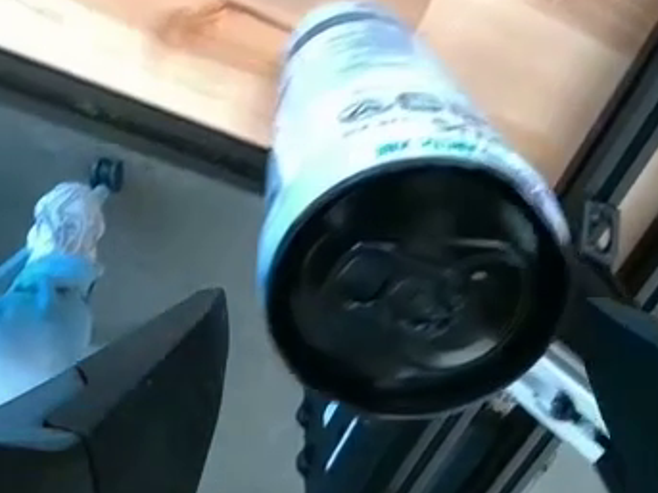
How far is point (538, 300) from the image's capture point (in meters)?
0.11

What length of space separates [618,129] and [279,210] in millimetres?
201

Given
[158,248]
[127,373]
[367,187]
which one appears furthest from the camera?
[158,248]

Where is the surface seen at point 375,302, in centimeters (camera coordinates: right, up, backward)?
(0.8, -1.0, -11.0)

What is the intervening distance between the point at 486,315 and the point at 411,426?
0.25 metres

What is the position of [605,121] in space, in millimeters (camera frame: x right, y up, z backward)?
(120, 54, -261)

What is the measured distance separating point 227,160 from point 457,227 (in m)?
0.18

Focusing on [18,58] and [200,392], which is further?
[18,58]

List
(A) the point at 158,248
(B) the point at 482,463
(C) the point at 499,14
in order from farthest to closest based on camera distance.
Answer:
(A) the point at 158,248
(B) the point at 482,463
(C) the point at 499,14

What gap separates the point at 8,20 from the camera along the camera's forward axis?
23.1 cm

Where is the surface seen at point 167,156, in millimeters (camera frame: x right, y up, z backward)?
(-67, 38, -262)

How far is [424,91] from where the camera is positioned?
120 millimetres

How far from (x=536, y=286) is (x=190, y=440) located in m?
0.06

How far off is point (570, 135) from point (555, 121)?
10 millimetres

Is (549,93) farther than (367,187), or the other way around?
(549,93)

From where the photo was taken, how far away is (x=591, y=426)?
207 millimetres

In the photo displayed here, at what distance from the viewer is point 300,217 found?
99mm

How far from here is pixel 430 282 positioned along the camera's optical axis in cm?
10.8

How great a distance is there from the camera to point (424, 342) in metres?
0.12

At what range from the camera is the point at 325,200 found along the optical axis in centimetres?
9.8

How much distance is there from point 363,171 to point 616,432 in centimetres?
5.6

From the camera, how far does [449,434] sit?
335 millimetres

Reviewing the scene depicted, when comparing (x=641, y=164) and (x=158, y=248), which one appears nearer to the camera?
(x=641, y=164)
